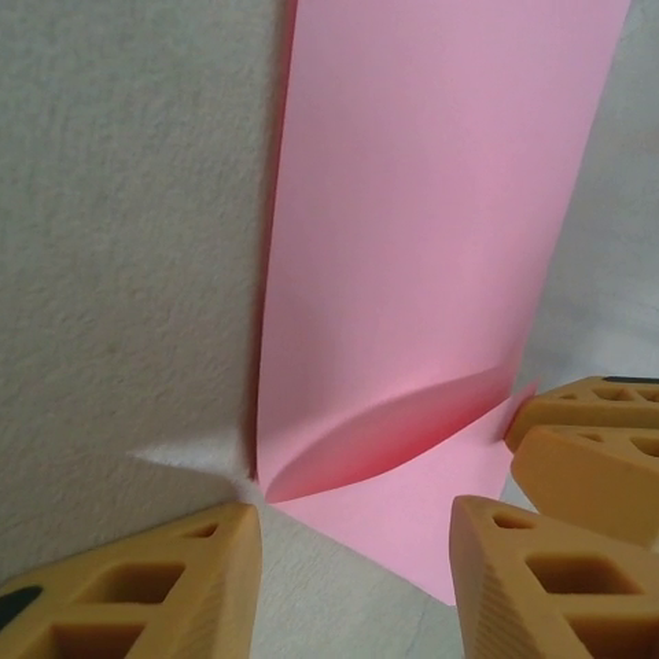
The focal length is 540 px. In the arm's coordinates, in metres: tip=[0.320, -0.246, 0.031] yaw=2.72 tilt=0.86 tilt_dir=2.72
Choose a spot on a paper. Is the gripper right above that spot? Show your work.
Paper: pixel (438, 116)
Where the gripper would land: (294, 484)
Gap right in the image ≈ 0.037 m
Gap up in the image ≈ 0.064 m
Image right, in the arm's axes = (cos(yaw), sin(yaw)) = (cos(2.72), sin(2.72)) = (-0.912, 0.409)
Image up, in the arm's axes = (-sin(yaw), cos(yaw)) = (-0.409, -0.912)
Move = gap right × image right + gap up × image up = 0.037 × (-0.912, 0.409) + 0.064 × (-0.409, -0.912) = (-0.060, -0.043) m
New position = tip + move = (0.320, -0.246) + (-0.060, -0.043) = (0.260, -0.289) m
Length of the move = √((-0.060)² + (-0.043)²) = 0.074 m
Lined up (within 0.02 m)? 0.074 ≥ 0.02, so no
